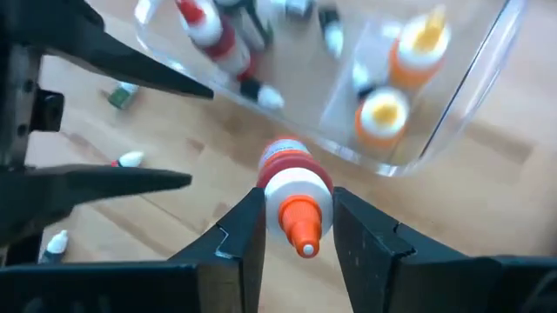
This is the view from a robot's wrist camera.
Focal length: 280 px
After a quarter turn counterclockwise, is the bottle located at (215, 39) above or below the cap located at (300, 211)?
Below
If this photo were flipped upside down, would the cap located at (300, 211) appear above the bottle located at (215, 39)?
Yes
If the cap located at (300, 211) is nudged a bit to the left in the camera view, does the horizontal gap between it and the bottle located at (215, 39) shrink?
Yes
